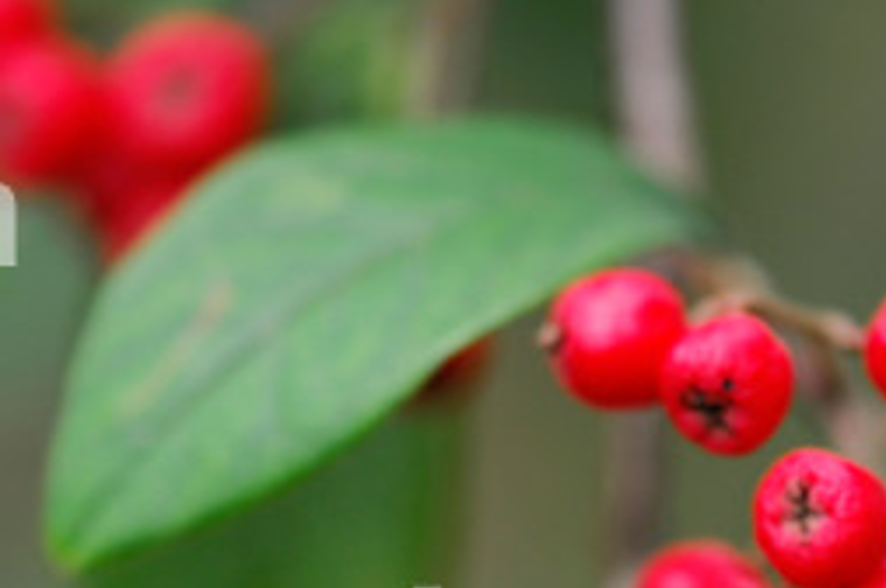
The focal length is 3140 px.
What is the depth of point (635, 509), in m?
0.190
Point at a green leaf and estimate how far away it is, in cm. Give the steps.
Pixel: (323, 309)
Opposite edges: (50, 470), (597, 141)
Span in pixels = √((597 − 50)² + (470 − 141)²) = 638 px
Actual span ≈ 3.4 cm
Depth = focal length × actual span ÷ span in pixels = 3140 × 3.4 ÷ 638 = 16.7 cm
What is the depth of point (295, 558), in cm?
22.3
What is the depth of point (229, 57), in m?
0.209
